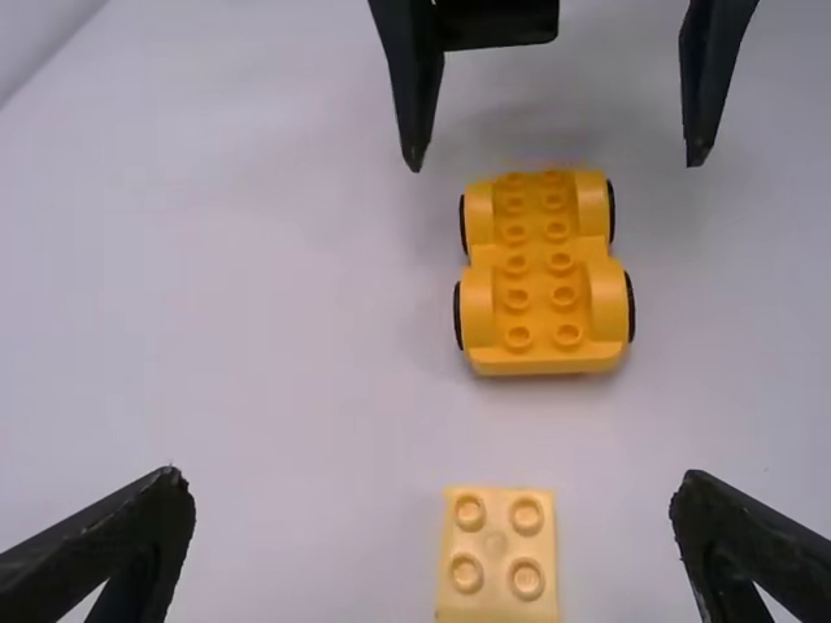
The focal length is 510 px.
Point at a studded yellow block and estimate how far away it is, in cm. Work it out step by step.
Position in the image: (497, 571)
Opposite edges: (442, 555), (555, 555)
Size in the image = 555 - 442 = 113 px
Actual size ≈ 3.0 cm
Distance = focal length × actual size / size in the image = 510 × 3.0 / 113 = 13.5 cm
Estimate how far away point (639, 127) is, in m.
0.251
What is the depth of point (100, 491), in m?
0.194
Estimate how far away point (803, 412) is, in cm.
16.0
